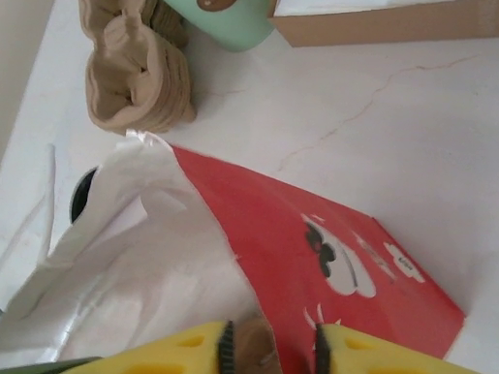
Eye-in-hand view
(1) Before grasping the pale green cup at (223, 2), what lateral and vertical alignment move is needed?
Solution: 5 cm to the left, then 8 cm up
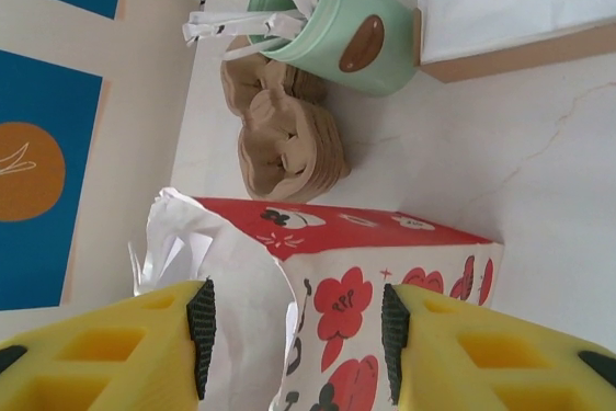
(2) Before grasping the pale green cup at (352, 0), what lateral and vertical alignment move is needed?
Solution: 5 cm to the right, then 2 cm up
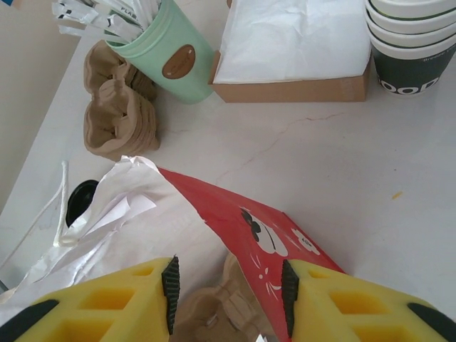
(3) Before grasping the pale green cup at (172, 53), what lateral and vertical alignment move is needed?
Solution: 8 cm to the left, then 5 cm up
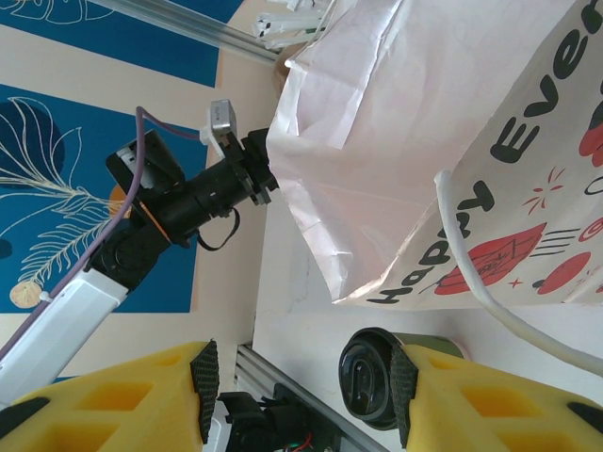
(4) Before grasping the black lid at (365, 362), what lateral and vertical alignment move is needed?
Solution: 6 cm to the right, then 19 cm down
